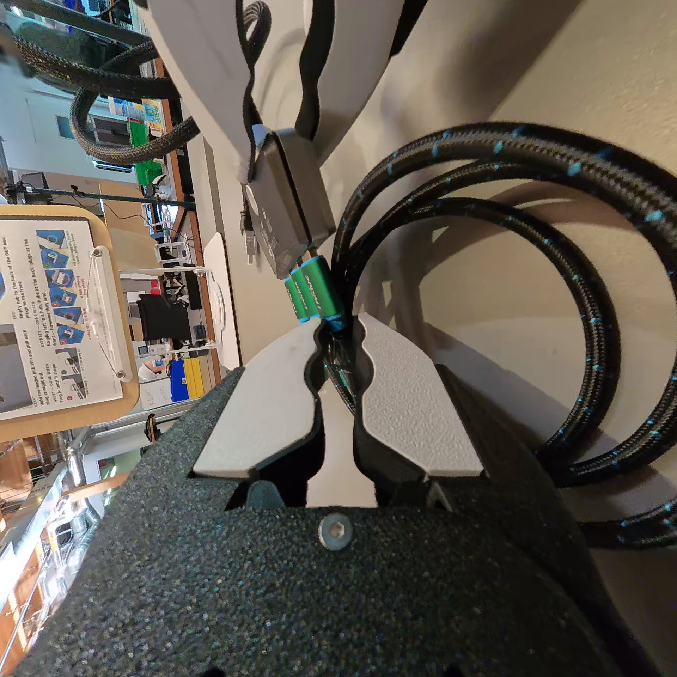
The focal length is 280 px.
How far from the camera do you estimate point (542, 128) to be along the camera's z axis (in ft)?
0.232

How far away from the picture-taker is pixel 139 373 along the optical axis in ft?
11.775

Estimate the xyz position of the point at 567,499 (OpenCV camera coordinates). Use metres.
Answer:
(0.082, 0.058, 0.102)

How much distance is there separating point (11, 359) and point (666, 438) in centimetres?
65.4

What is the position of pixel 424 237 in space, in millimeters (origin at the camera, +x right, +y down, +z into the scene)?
(41, -48, 136)

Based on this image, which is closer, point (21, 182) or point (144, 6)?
point (144, 6)

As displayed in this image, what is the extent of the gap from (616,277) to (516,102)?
0.068 metres

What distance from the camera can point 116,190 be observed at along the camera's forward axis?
5.714 ft

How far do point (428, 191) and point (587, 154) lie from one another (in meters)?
0.047

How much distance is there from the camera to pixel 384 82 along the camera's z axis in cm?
14.2

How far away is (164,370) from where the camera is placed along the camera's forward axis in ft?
12.096

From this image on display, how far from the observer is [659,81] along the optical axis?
0.236ft

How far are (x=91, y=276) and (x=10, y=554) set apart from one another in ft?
16.033

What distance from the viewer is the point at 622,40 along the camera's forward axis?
0.076 meters

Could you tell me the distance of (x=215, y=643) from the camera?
0.038 m

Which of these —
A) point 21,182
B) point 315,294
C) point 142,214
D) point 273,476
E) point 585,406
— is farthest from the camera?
point 142,214

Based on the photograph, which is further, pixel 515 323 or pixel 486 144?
pixel 515 323
